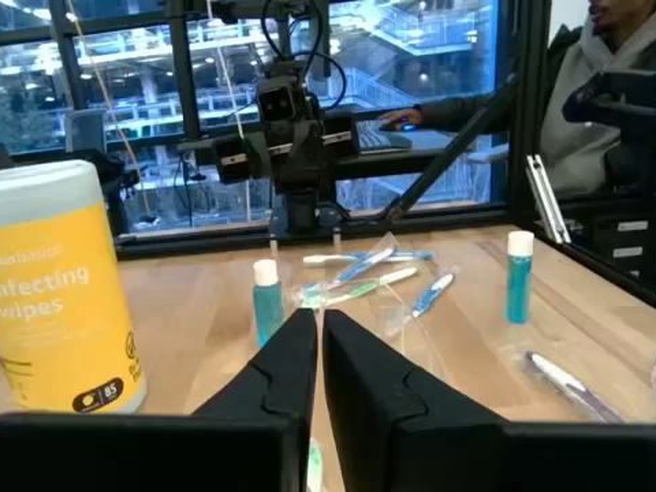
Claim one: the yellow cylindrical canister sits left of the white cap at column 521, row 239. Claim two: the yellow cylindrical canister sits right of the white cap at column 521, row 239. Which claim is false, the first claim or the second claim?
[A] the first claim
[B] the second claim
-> [B] the second claim
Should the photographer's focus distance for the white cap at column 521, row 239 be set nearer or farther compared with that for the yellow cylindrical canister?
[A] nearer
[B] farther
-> [B] farther
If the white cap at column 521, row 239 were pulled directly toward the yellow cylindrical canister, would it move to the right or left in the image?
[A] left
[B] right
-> [A] left
